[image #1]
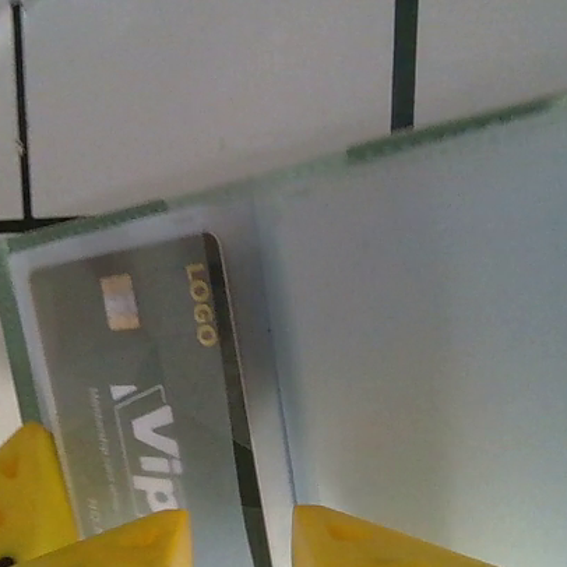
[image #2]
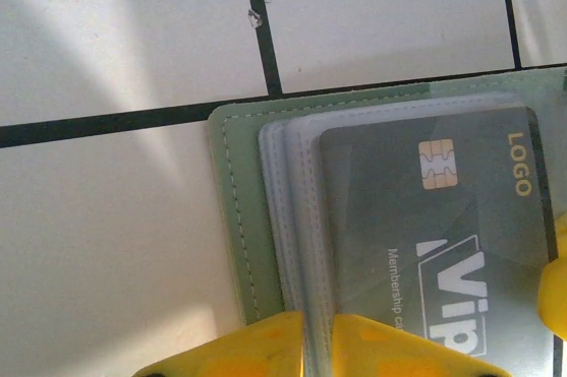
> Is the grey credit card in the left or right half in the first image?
Left.
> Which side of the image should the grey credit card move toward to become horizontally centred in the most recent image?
Left.
